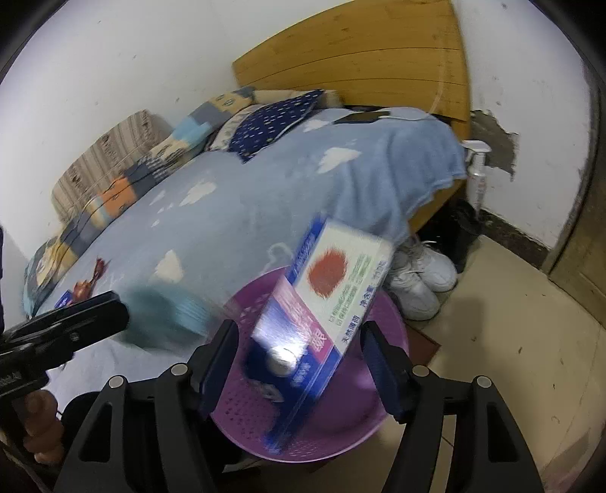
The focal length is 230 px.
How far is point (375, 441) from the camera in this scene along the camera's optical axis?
0.36 meters

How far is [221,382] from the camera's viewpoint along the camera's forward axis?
0.09 metres

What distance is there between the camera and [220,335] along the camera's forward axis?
10.0 centimetres

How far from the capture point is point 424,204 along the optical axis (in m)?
0.40

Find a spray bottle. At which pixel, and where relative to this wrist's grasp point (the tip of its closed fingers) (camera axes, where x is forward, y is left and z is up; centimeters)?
(477, 167), offset (31.6, -47.5, 28.8)

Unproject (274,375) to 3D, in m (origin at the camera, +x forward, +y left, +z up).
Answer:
(0.104, 0.012, -0.056)

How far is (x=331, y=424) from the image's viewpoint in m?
0.18

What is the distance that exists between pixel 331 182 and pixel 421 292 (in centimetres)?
34.5

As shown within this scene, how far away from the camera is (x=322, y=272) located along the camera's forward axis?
4.25 inches

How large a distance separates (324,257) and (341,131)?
1.649ft

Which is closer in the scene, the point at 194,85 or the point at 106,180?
the point at 106,180

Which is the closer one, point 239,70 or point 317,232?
point 317,232

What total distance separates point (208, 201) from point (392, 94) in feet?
1.97

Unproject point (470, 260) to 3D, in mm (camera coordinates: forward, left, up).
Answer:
(570, -524, 3)

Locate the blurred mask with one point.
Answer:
[170, 314]

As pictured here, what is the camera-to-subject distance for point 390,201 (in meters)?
0.36

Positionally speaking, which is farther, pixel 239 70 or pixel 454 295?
pixel 239 70

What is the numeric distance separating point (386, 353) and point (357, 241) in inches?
2.06

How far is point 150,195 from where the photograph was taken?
816 millimetres
